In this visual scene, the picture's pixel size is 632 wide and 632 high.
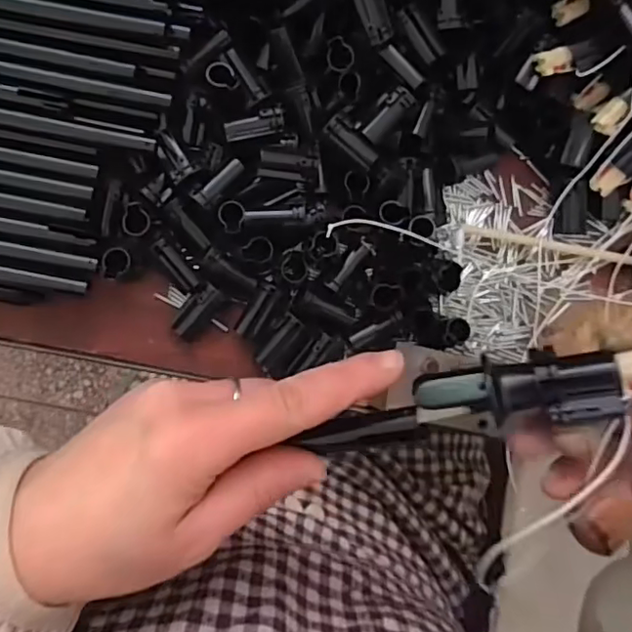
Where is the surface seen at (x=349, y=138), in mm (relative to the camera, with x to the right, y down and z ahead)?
(19, -104, 312)

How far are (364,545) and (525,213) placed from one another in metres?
0.240

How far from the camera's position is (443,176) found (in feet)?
1.151

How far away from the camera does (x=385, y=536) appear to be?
425 millimetres

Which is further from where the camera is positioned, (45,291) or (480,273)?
(480,273)

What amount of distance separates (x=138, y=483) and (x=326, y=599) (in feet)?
0.457

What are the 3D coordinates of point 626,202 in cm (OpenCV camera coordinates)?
(20.1, -7.6, 36.6)

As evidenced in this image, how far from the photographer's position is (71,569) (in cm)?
20.4

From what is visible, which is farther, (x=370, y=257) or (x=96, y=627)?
(x=370, y=257)

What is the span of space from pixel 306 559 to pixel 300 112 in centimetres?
24.3

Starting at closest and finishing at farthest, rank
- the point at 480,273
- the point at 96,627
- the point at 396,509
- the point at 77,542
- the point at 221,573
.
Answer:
the point at 77,542 < the point at 96,627 < the point at 221,573 < the point at 480,273 < the point at 396,509

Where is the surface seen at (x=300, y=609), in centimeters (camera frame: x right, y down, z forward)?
(-0.8, 12.8, 28.3)

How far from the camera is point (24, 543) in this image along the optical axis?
0.210 m

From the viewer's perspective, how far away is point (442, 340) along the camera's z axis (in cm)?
33.1

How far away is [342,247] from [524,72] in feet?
0.515

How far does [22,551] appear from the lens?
209 millimetres

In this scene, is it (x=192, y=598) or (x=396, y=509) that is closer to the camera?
(x=192, y=598)

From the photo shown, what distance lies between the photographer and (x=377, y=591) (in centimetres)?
32.3

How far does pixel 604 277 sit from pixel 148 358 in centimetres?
29.5

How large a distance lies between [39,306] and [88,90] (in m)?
0.127

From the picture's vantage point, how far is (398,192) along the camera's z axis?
341mm

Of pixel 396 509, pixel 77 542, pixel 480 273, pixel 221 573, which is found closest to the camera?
pixel 77 542

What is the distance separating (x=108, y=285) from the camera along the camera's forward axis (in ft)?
1.095
